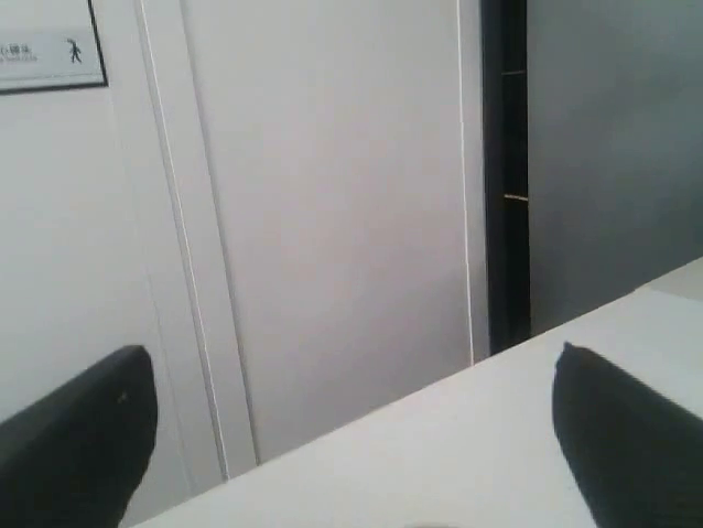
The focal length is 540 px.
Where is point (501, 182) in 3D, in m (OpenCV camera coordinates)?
(0.306, -0.166, 1.102)

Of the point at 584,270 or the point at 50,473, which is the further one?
the point at 584,270

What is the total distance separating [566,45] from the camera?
1034 mm

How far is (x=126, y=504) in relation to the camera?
4.29 inches

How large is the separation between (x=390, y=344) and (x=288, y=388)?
0.215 metres

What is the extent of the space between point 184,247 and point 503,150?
65.4 centimetres

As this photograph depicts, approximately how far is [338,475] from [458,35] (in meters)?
0.802

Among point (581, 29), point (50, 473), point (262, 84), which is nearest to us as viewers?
point (50, 473)

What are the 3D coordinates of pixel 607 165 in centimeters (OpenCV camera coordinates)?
(50.2, -19.3, 106.6)

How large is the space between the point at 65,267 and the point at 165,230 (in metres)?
0.138

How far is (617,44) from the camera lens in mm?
984

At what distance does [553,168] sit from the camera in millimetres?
1116

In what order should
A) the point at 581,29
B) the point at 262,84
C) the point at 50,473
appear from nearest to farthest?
1. the point at 50,473
2. the point at 262,84
3. the point at 581,29

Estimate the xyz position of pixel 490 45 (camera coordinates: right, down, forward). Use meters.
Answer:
(0.266, -0.416, 1.024)

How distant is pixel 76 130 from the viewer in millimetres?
719

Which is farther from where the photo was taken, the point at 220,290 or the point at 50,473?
the point at 220,290

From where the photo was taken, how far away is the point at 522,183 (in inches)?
44.51

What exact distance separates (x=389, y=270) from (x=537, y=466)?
53.7cm

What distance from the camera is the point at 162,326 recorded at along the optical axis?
82.5cm

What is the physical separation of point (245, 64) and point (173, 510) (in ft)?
1.992

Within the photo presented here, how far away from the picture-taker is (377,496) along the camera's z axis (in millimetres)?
496

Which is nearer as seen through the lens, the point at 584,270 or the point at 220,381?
the point at 220,381

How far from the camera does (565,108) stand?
1.070m
